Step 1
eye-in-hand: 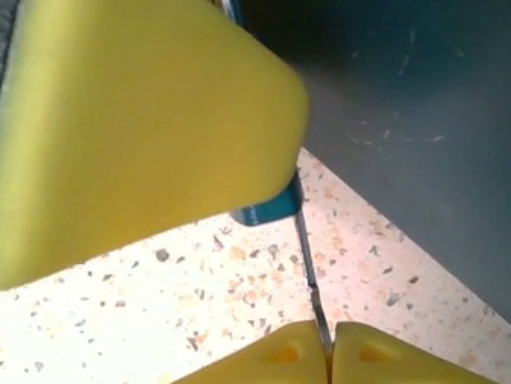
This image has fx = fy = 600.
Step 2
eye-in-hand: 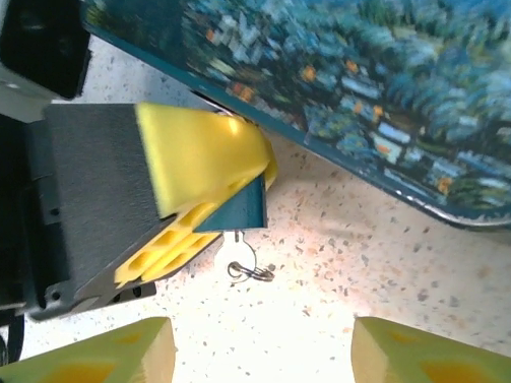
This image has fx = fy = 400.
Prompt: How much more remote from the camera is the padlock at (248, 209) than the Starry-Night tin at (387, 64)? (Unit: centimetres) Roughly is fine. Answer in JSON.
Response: {"answer_cm": 5}

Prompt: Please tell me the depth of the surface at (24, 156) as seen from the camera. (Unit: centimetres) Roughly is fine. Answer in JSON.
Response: {"answer_cm": 13}

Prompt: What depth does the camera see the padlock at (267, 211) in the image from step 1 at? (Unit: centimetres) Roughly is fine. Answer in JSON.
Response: {"answer_cm": 8}

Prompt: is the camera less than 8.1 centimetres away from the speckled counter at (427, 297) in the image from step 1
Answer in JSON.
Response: {"answer": false}

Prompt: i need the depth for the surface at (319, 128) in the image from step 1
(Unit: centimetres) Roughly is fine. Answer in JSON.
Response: {"answer_cm": 11}

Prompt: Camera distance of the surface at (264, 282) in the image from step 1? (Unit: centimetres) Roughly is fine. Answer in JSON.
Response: {"answer_cm": 15}

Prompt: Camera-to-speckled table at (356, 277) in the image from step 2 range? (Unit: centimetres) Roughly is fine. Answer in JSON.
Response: {"answer_cm": 15}

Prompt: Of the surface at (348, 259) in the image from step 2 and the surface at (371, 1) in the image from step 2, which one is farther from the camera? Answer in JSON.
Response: {"answer": "surface at (348, 259) in the image from step 2"}

